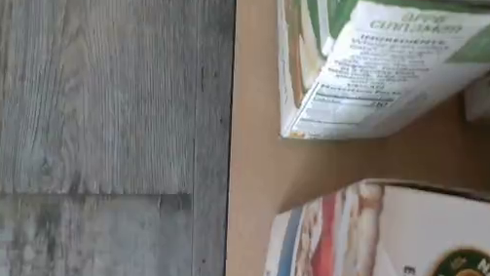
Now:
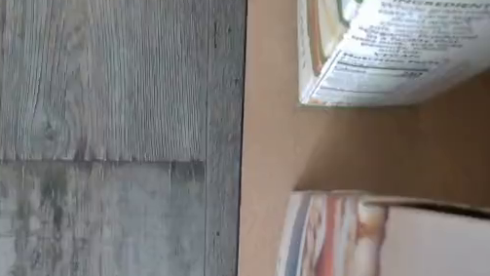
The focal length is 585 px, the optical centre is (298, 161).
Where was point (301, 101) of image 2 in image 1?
[282, 135]
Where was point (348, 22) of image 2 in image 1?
[325, 57]
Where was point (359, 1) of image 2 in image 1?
[335, 38]
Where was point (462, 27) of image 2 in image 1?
[416, 61]
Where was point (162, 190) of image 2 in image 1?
[151, 221]
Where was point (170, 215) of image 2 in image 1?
[159, 244]
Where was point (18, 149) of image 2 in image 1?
[15, 183]
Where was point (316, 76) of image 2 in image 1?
[297, 108]
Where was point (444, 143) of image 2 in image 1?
[410, 172]
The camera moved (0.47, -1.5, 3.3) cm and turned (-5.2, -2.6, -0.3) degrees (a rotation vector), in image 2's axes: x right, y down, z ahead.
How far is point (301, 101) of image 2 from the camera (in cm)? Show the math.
Match in image 1: (282, 135)
Lens distortion: small
Corrected for the turn = (282, 135) rotated by (5.2, 2.6, 0.3) degrees = (309, 81)
Disparity in y = 81 - 101 = -20 px
Pixels from centre = 81 - 161 = -80 px
Depth = (focal length · move down - pixels from centre · move ahead) / disparity = (585 · (-1.5) - (-80) · 3.3) / (-20) = (-877.5 - (-264)) / (-20) = -613.5 / (-20) = 30.7 cm
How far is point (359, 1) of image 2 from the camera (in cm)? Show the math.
Match in image 1: (335, 38)
Lens distortion: small
Corrected for the turn = (335, 38) rotated by (5.2, 2.6, 0.3) degrees = (364, -19)
Disparity in y = -19 - 1 = -20 px
Pixels from centre = -19 - 161 = -180 px
Depth = (focal length · move down - pixels from centre · move ahead) / disparity = (585 · (-1.5) - (-180) · 3.3) / (-20) = (-877.5 - (-594)) / (-20) = -283.5 / (-20) = 14.2 cm
